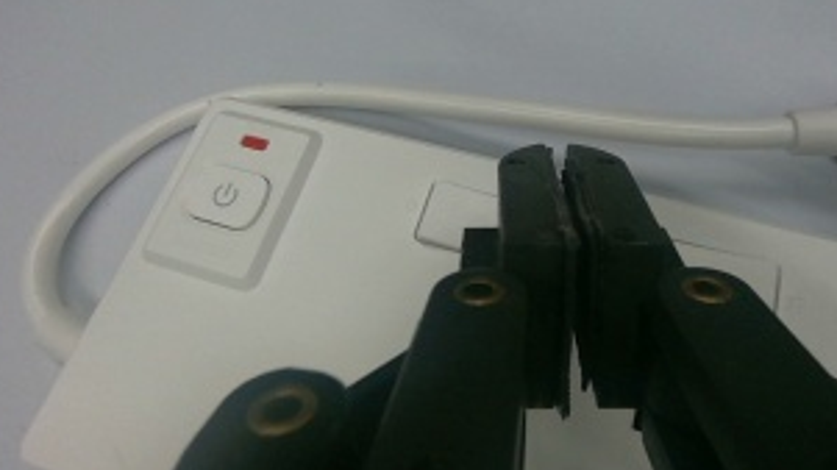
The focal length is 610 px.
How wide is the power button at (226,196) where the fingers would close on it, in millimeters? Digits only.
13
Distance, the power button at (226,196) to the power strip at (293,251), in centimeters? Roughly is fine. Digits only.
2
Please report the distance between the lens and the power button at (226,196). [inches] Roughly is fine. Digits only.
5
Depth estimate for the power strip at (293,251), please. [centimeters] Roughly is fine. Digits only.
13
